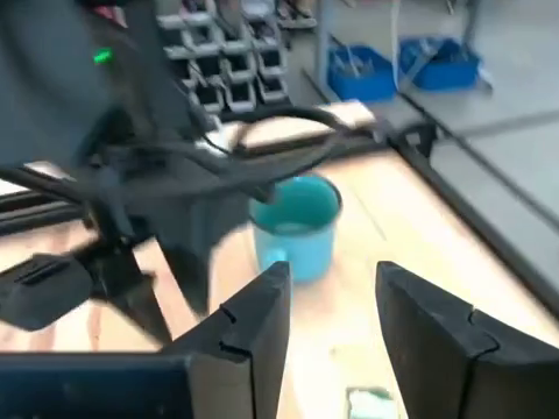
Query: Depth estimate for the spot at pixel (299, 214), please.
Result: The camera sees the spot at pixel (299, 214) at a depth of 48.1 cm.
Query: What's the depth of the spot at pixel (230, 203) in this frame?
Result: The camera sees the spot at pixel (230, 203) at a depth of 20.9 cm.
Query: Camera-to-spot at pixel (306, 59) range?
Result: From where the picture was taken, the spot at pixel (306, 59) is about 320.1 cm away.
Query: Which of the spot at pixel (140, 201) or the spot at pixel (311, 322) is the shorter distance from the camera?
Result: Of the spot at pixel (140, 201) and the spot at pixel (311, 322), nearest the camera position is the spot at pixel (140, 201).
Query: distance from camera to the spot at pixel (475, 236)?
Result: The camera sees the spot at pixel (475, 236) at a depth of 50.4 cm.
